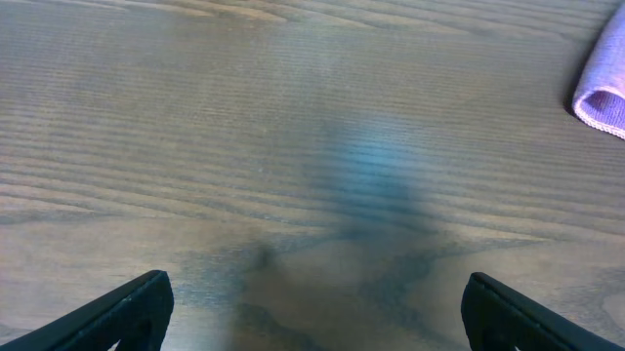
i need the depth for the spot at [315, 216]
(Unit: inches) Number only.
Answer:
7.5
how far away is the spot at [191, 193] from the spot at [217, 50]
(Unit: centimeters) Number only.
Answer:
12.3
